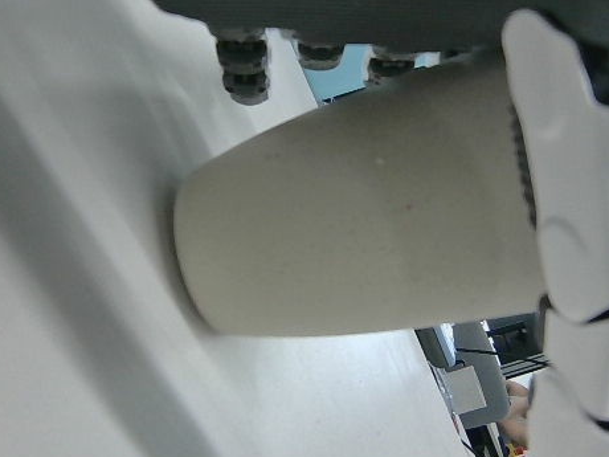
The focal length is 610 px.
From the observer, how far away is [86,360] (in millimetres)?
131

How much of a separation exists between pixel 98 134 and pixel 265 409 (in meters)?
0.107

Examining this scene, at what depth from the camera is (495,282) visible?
0.142 m

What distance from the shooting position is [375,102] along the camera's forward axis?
0.150 m

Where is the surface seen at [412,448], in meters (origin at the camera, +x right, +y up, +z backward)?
(0.075, -0.153, -0.432)

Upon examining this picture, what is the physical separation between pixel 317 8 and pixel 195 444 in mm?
118

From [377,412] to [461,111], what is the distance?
266 millimetres

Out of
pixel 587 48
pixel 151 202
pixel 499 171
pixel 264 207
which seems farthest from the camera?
pixel 151 202

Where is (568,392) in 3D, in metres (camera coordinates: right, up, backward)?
(0.045, -0.028, -0.103)

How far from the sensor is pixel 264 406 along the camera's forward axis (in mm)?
211

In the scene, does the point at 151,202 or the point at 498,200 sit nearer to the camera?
the point at 498,200

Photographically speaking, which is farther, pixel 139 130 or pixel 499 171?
pixel 139 130

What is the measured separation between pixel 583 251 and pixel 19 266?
3.97 inches

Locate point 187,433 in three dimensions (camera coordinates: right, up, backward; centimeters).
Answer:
(-3.0, -5.2, -15.9)

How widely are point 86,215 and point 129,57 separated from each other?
0.073 meters

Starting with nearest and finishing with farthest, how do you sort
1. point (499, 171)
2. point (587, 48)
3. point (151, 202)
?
1. point (587, 48)
2. point (499, 171)
3. point (151, 202)

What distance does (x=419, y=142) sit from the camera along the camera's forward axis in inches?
5.52

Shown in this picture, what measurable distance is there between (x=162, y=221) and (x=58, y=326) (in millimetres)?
61

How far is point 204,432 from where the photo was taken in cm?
16.8

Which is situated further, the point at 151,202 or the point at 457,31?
the point at 151,202

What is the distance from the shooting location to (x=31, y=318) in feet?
0.392

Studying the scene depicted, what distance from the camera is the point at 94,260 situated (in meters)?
0.144

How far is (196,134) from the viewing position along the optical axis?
0.762 ft
